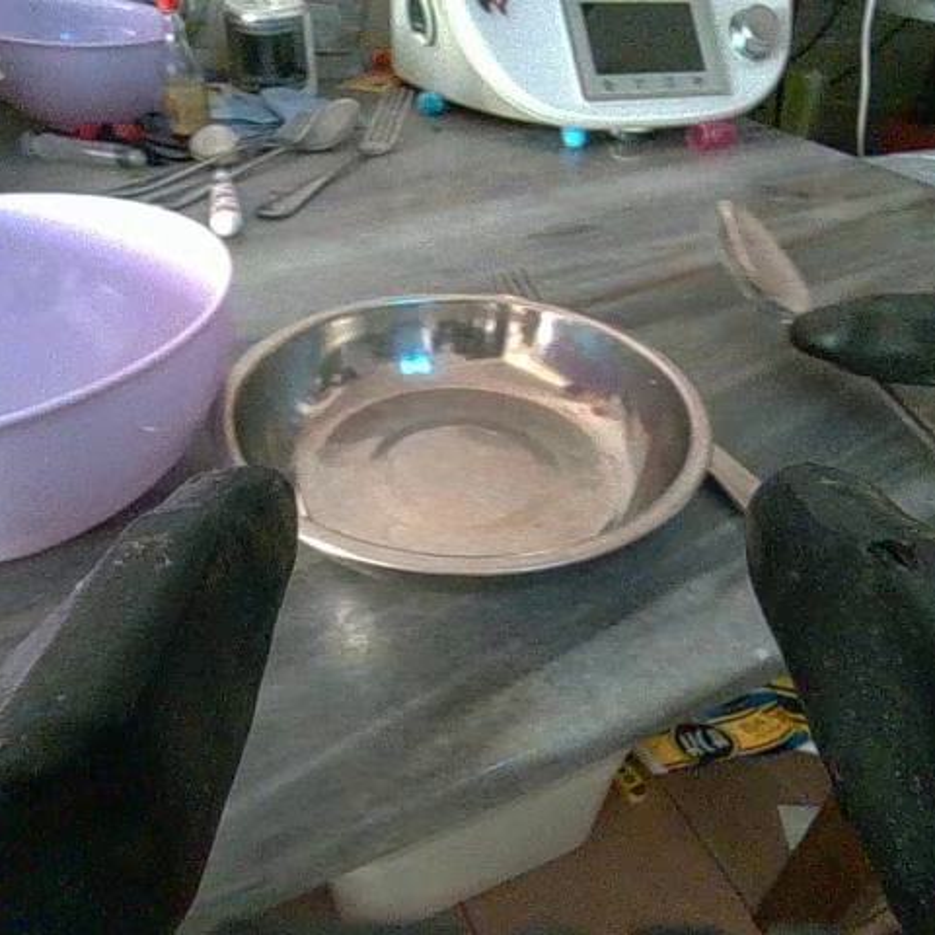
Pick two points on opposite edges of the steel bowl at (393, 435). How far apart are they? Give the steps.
Real span ~ 13.6 cm
Endpoints: (223, 435), (710, 435)
Span in pixels = 710 - 223 = 487 px
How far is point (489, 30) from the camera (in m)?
0.51
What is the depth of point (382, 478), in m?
0.24
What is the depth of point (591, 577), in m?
0.22
